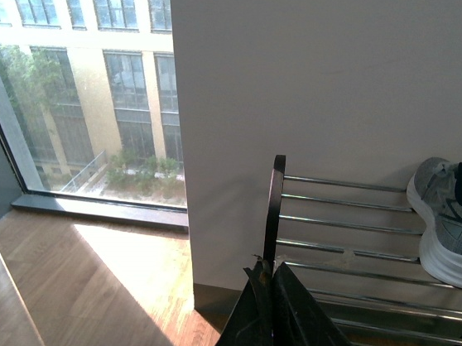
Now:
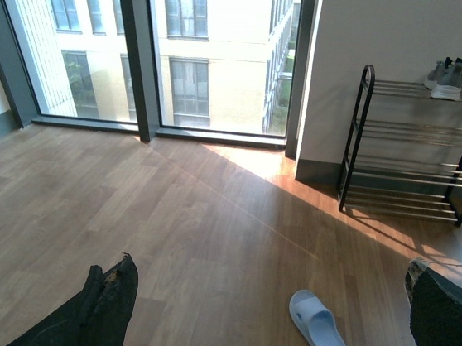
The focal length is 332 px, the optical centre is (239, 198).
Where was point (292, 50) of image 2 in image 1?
hidden
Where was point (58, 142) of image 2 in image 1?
hidden
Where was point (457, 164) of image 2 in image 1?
hidden
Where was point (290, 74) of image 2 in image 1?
hidden
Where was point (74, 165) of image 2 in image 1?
hidden
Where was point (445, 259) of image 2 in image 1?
hidden
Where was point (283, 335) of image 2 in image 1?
out of view
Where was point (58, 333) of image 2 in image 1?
on the gripper
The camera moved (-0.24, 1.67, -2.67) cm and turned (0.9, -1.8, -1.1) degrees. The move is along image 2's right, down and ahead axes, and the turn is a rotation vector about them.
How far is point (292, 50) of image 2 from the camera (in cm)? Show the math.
Same point in image 1: hidden, so can't triangulate
Estimated depth ≈ 156.1 cm
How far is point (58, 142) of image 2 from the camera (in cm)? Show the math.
Same point in image 1: hidden, so can't triangulate
Estimated depth ≈ 178.0 cm
